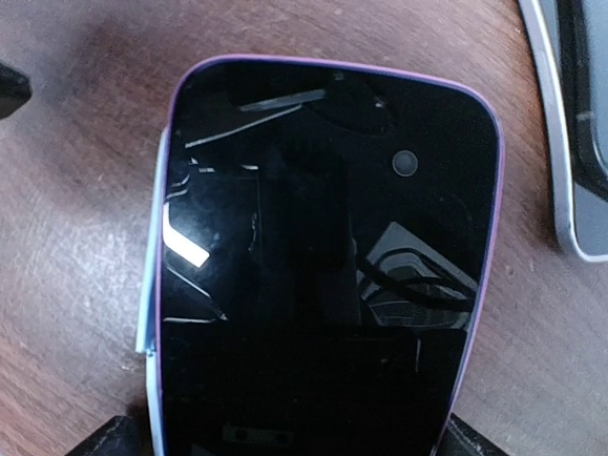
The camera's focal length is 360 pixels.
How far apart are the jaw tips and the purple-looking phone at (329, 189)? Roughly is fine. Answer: 7 cm
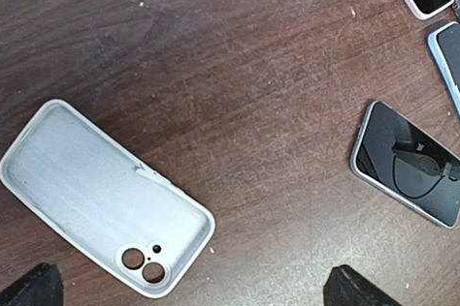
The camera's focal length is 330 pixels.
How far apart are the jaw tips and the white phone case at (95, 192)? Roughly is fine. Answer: 14 cm
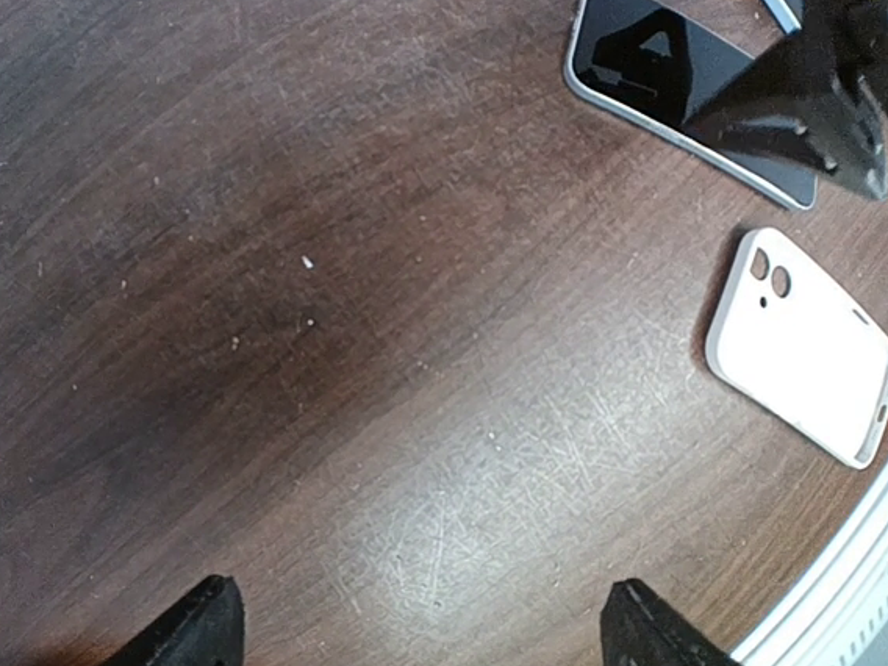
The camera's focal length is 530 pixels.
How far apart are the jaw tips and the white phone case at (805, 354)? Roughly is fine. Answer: 24 cm
